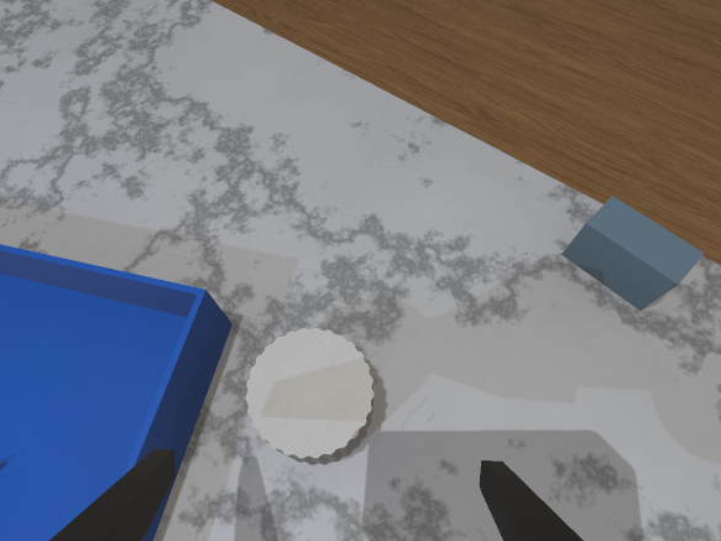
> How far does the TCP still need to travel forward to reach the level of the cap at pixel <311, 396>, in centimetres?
3.3 cm.
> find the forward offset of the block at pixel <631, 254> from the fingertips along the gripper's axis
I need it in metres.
0.061 m.
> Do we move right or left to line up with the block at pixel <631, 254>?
Right.
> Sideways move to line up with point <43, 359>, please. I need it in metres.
Left 0.121 m.
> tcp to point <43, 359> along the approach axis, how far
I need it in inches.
2.9 in.
